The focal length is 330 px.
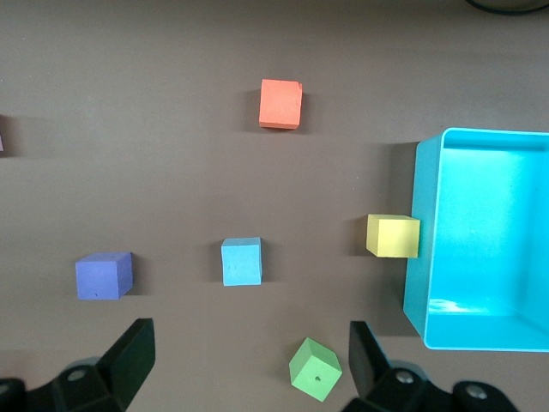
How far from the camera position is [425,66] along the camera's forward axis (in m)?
0.535

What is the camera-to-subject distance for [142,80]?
1.725ft

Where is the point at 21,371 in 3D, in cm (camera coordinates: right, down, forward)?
(-44.4, 28.5, 57.4)

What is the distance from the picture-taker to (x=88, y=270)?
1.629 feet

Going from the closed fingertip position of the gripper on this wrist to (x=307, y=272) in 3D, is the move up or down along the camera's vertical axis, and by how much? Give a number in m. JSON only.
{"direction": "down", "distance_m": 0.052}

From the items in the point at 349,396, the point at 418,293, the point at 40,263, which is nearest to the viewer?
the point at 418,293

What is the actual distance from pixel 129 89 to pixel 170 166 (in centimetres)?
13.6

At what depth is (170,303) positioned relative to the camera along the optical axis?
1.863ft

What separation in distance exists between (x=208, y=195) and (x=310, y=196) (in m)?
0.169

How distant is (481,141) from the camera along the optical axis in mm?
509

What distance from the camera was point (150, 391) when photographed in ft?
1.916

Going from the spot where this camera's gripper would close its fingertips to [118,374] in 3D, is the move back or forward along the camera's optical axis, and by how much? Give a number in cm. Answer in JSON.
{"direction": "back", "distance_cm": 4.7}

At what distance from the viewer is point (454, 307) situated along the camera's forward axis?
1.899 feet

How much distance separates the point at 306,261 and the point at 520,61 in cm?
48.1

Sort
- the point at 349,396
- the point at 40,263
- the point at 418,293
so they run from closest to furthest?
the point at 418,293 → the point at 40,263 → the point at 349,396

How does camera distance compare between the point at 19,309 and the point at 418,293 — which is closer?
the point at 418,293

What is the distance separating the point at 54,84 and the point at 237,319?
0.486 m

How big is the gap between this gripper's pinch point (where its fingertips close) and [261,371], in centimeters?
48.1

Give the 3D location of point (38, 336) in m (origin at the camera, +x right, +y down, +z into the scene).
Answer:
(-0.412, 0.224, 0.568)

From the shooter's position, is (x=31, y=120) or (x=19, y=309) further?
(x=19, y=309)

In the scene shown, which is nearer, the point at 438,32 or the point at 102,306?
the point at 438,32

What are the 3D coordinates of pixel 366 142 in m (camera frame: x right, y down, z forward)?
(0.148, -0.108, 0.547)

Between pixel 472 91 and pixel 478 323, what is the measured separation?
38.5 centimetres

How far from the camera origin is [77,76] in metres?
0.523

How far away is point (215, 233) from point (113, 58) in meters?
0.321

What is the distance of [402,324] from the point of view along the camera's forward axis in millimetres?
583

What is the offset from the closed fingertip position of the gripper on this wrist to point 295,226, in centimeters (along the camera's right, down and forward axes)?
(4.2, -2.8, 39.6)
